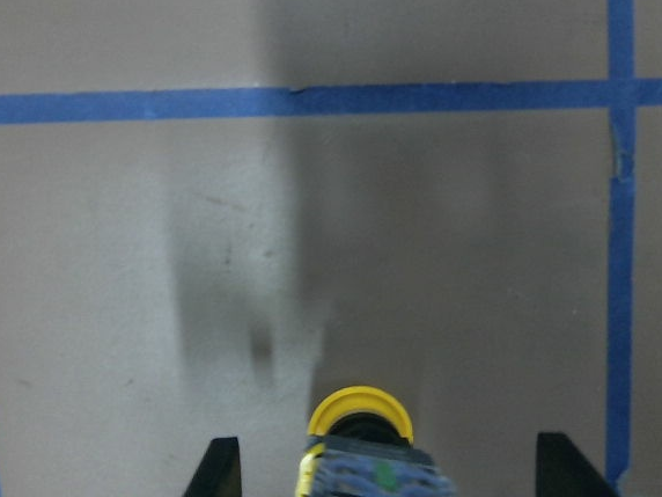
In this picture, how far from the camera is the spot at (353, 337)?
20.3 centimetres

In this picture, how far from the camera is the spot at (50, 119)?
19.0 centimetres

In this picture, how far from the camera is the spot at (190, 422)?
20.4 centimetres

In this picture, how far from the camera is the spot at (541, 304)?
20.3 centimetres

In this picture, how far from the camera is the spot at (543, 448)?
14.0 centimetres

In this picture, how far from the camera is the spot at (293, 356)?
20.3 centimetres

